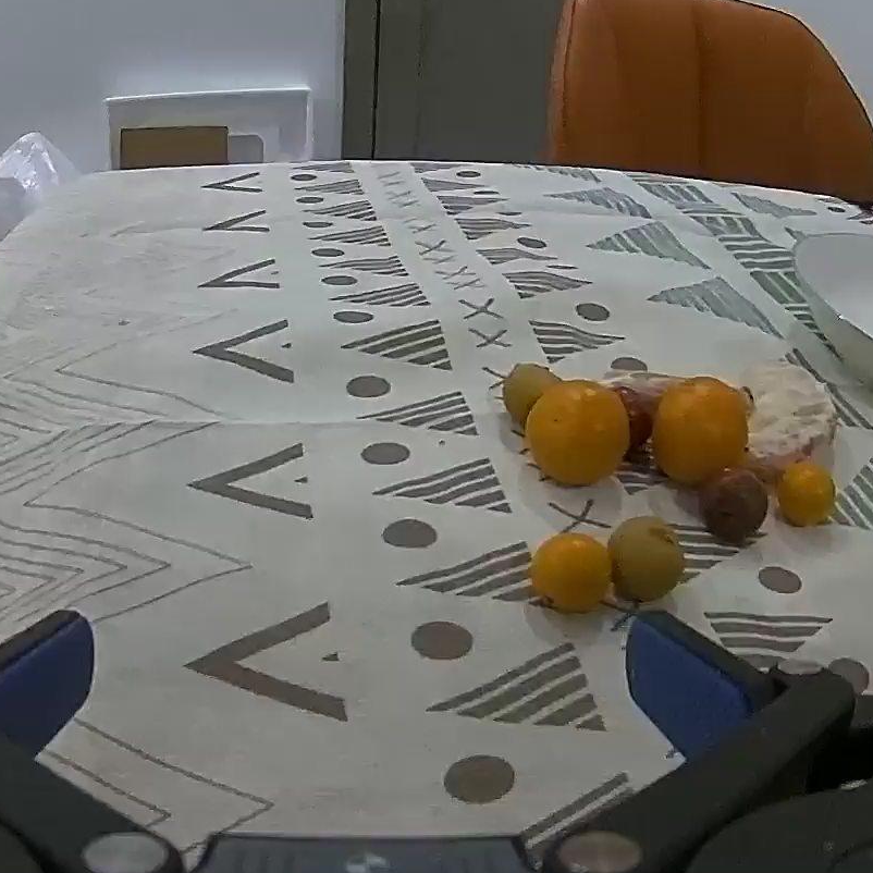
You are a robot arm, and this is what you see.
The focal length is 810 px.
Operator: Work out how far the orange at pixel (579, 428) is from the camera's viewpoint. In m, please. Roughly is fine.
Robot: Depth: 0.29 meters.
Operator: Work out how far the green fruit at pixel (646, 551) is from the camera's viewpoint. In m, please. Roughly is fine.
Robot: Depth: 0.25 meters.
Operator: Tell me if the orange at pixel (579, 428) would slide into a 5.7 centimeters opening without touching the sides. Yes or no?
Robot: yes
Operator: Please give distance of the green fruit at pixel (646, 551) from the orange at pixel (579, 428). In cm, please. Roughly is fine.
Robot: About 6 centimeters apart.
